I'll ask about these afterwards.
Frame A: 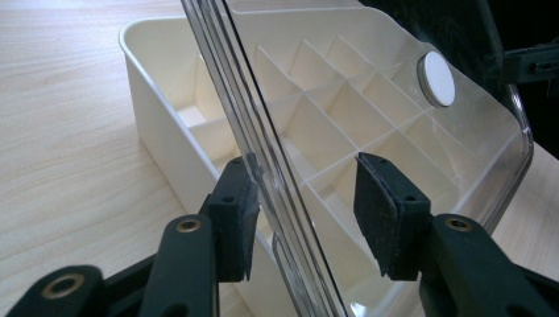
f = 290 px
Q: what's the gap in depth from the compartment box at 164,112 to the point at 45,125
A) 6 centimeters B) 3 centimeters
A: A
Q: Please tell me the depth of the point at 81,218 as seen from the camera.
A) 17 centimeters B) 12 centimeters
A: A
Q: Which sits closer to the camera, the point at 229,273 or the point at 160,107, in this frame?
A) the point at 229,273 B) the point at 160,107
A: A
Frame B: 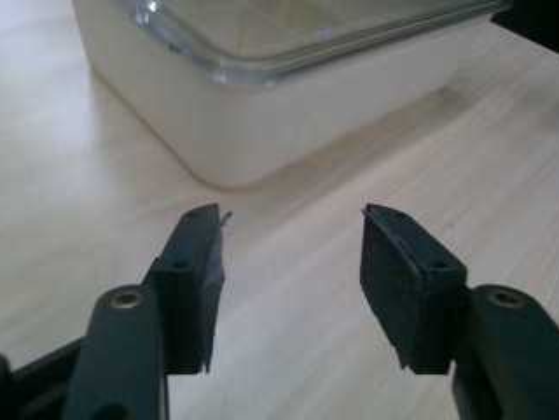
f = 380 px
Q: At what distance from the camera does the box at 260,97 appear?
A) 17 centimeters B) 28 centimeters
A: A
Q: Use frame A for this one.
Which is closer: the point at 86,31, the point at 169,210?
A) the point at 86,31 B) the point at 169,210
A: B
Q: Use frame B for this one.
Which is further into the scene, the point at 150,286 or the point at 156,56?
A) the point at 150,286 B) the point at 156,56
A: B
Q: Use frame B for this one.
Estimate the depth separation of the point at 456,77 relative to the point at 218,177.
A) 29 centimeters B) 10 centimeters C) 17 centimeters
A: C
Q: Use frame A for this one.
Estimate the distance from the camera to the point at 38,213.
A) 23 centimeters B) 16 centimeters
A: B
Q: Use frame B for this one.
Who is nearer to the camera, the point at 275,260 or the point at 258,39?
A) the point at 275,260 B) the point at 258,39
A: A
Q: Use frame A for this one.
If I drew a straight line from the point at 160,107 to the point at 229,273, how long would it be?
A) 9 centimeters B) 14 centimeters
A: A
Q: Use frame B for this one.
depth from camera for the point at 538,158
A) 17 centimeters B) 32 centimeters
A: B
